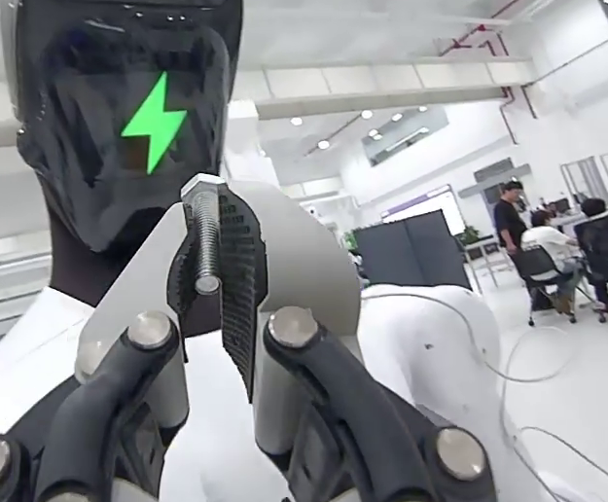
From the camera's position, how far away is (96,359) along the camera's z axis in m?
0.082

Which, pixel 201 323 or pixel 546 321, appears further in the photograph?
pixel 546 321

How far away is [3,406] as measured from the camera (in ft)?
0.822

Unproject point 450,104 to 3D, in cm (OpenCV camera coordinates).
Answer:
(207.5, -212.8, 689.4)

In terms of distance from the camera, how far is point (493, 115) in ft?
23.195

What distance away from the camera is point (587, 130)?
6.440 m

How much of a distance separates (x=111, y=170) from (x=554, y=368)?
375.4 cm

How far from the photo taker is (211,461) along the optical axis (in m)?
0.228

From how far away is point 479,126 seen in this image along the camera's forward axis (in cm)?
702.7

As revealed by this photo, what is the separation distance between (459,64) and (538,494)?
23.825 ft

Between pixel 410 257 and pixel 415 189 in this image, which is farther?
pixel 415 189

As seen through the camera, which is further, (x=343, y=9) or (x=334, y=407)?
(x=343, y=9)

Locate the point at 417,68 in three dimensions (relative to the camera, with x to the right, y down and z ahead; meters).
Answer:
(1.536, -2.552, 6.548)

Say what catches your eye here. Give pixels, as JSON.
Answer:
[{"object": "threaded bolt", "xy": [204, 245]}]

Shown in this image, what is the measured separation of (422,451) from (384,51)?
6.944m

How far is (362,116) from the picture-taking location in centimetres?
667.9

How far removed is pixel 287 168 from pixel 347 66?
5.608ft

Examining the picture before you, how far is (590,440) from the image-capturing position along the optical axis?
2519mm
